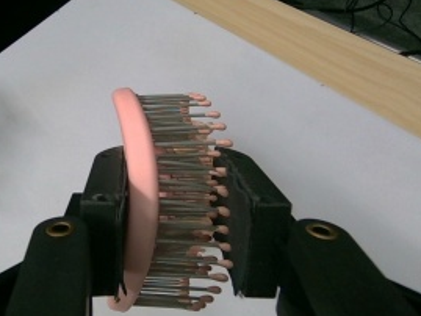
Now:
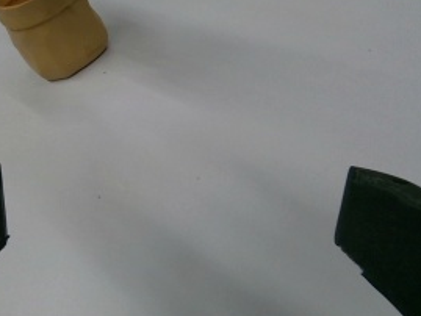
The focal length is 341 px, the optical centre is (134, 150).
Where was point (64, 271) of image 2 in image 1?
out of view
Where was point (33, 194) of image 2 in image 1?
out of view
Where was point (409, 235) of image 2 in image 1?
on the gripper
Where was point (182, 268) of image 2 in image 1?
out of view
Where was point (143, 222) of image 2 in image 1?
out of view
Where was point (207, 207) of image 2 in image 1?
out of view
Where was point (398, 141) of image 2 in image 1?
out of view
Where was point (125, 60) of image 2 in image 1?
hidden
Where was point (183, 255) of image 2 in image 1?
out of view
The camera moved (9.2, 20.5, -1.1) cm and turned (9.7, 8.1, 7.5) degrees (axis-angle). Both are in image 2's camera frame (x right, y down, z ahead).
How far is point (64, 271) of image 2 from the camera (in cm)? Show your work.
In image 1: out of view, so can't triangulate
Depth by eye ≈ 20.1 cm
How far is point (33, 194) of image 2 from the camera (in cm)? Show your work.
In image 1: out of view, so can't triangulate
Depth by eye ≈ 24.1 cm
